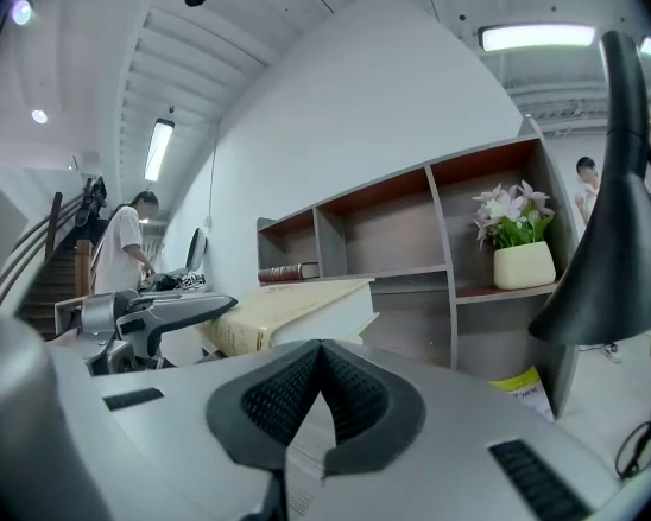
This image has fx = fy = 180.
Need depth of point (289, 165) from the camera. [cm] 78.9 cm
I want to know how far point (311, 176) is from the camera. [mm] 701 mm
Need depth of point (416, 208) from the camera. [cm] 45.4 cm
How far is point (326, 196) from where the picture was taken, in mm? 655 mm
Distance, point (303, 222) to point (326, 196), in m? 0.137 m
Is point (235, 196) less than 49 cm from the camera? no
